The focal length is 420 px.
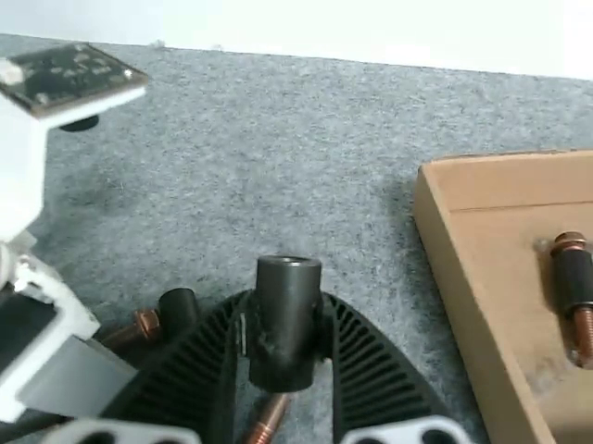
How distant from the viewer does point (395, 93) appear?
36.2 centimetres

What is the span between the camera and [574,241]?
225 mm

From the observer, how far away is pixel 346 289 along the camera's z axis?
0.224 meters

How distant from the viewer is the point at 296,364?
11.6 cm

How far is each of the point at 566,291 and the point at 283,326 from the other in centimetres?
16.6

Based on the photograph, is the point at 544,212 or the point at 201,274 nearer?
the point at 201,274

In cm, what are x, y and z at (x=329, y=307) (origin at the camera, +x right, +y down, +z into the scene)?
(0.6, 2.4, 12.0)

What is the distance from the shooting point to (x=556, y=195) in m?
0.261

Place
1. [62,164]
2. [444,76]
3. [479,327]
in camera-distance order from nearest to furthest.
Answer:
[479,327] < [62,164] < [444,76]

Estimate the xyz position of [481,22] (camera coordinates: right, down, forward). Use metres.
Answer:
(0.149, -0.172, 0.360)

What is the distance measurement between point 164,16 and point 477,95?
30.0 centimetres

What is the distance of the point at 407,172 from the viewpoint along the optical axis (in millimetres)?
291

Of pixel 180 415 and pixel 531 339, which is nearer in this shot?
pixel 180 415

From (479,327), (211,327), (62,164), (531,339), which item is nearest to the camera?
(211,327)

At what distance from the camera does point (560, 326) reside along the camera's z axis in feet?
0.682

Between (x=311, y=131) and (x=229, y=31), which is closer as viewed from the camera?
(x=311, y=131)

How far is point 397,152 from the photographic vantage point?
1.007ft

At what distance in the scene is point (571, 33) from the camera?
0.355 meters

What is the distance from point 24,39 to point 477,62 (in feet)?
1.511

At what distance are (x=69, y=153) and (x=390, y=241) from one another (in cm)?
23.9

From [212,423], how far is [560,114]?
36.6 cm

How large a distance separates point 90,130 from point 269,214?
17.1cm

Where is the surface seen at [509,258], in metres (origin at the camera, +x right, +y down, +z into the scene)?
(0.114, 0.020, 0.237)
